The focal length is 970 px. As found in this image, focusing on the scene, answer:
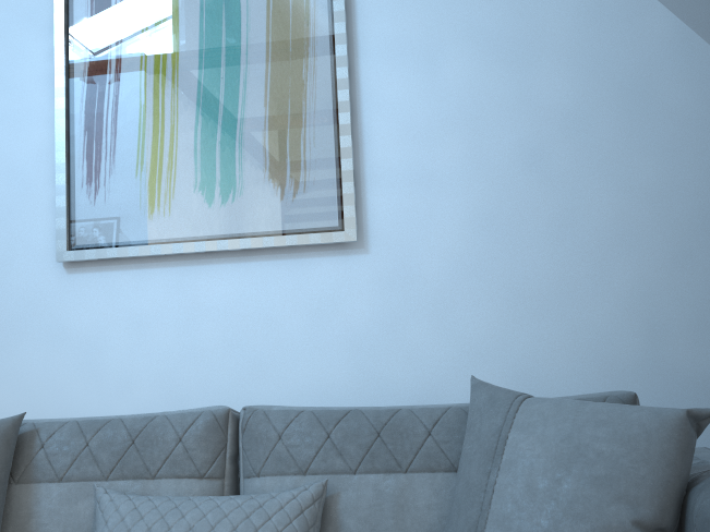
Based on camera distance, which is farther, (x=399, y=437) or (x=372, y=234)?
(x=372, y=234)

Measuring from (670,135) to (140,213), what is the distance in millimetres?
1609

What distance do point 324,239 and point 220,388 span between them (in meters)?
0.56

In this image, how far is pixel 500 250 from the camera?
2884mm

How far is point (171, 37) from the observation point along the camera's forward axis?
10.0 ft

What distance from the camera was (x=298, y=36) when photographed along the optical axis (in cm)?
300

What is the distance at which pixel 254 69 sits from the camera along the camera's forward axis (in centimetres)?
301

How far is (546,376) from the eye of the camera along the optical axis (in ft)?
9.28

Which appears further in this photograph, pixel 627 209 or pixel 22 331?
pixel 22 331

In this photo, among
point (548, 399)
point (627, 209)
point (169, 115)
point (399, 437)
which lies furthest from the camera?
point (169, 115)

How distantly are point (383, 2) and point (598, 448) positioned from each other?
1.66m

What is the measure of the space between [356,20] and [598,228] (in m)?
0.98

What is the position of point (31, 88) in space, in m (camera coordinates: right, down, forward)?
(-1.08, -0.59, 3.14)

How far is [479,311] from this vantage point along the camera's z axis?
9.43 ft

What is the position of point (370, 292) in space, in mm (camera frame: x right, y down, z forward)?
(45, 80, 2923)

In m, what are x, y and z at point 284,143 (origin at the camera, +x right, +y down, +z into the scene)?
(-0.22, -0.38, 2.97)

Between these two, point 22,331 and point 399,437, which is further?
point 22,331

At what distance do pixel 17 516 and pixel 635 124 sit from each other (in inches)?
78.8

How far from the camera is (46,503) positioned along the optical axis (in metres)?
2.28

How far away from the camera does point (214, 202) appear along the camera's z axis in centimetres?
298

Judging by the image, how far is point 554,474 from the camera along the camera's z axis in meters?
1.89

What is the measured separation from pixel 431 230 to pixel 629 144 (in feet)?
2.05

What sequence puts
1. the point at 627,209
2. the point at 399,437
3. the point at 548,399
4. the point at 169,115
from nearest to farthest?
the point at 548,399, the point at 399,437, the point at 627,209, the point at 169,115
